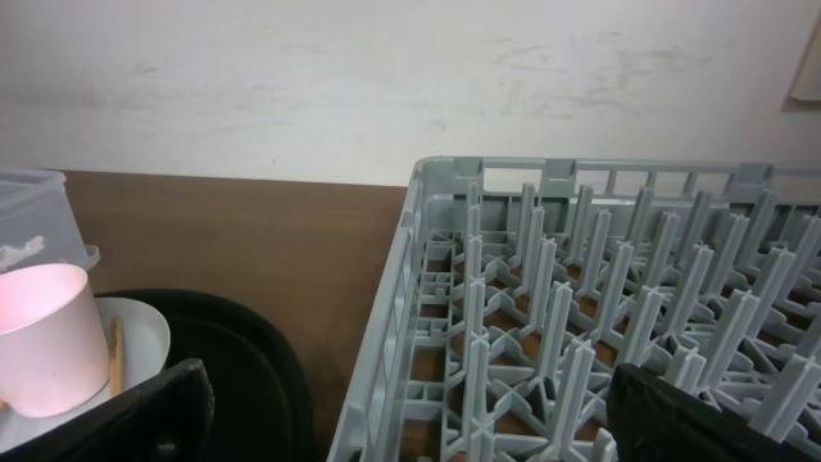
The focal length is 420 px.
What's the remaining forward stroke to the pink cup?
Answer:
0.128 metres
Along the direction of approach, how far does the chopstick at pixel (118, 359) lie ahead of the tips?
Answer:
0.169 metres
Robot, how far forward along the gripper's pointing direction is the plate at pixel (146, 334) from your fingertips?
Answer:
0.204 metres
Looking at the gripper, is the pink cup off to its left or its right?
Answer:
left
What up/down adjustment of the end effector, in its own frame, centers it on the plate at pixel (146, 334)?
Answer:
down 0.152 metres
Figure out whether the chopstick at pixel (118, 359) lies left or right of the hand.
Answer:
left
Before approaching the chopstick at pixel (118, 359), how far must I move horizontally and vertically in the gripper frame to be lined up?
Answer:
left 0.219 metres, down 0.148 metres
